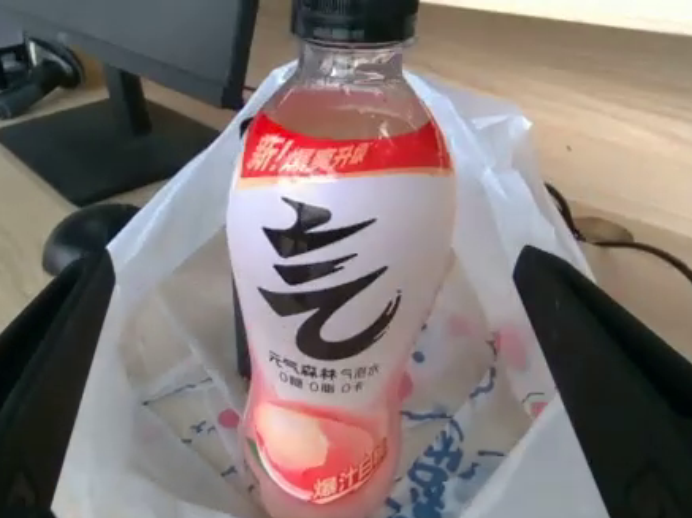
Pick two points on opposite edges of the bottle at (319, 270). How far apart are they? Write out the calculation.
Physical size ≈ 6.0 cm
Endpoints: (233, 270), (445, 270)
Apparent size = 445 - 233 = 212 px
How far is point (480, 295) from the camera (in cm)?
29.8
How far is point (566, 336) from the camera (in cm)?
10.4
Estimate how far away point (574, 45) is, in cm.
38.2
